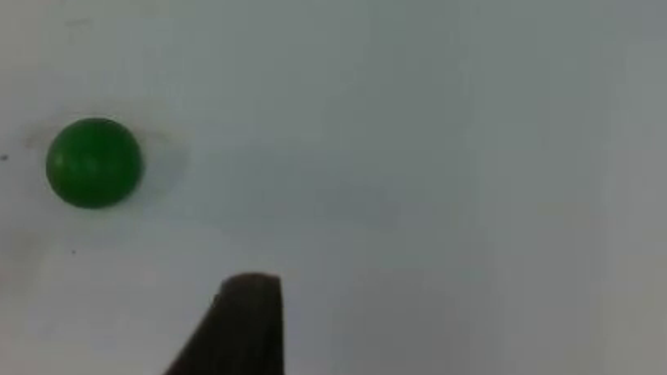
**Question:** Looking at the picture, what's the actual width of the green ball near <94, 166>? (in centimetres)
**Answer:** 4.3 cm.

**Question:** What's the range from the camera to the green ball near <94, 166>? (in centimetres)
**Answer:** 46.3 cm.

